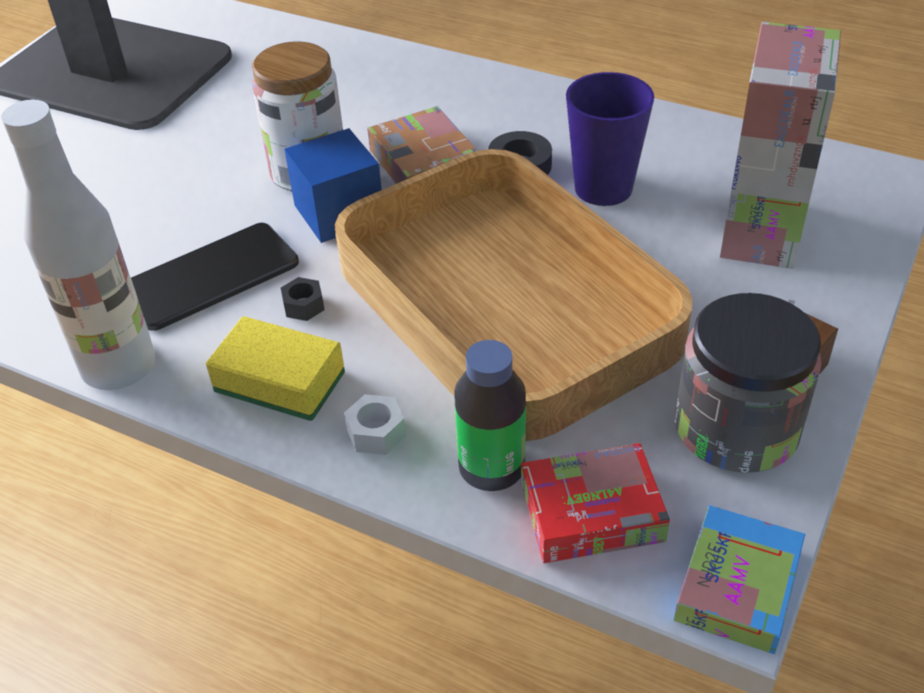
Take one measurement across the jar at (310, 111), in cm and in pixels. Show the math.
Real size ≈ 7.2 cm
Edge pixels: (259, 122), (340, 106)
Size in the image = sqrt((340 - 259)^2 + (122 - 106)^2) = 83 px
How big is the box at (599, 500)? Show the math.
Real size ≈ 8.7 cm
Edge pixels: (529, 513), (658, 490)
Size in the image = sqrt((658 - 529)^2 + (513 - 490)^2) = 131 px
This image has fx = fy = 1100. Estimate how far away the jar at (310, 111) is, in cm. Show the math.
Distance from the camera = focal length * real size / size in the image = 1100 * 7.2 / 83 = 95.4 cm
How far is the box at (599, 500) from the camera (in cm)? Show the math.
Distance from the camera = focal length * real size / size in the image = 1100 * 8.7 / 131 = 73.1 cm
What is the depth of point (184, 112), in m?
1.121
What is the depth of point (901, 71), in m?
2.383
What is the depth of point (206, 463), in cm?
82.2
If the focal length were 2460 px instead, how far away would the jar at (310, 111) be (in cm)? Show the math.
Distance from the camera = focal length * real size / size in the image = 2460 * 7.2 / 83 = 213.4 cm
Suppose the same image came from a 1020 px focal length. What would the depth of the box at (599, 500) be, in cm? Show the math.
Distance from the camera = focal length * real size / size in the image = 1020 * 8.7 / 131 = 67.7 cm
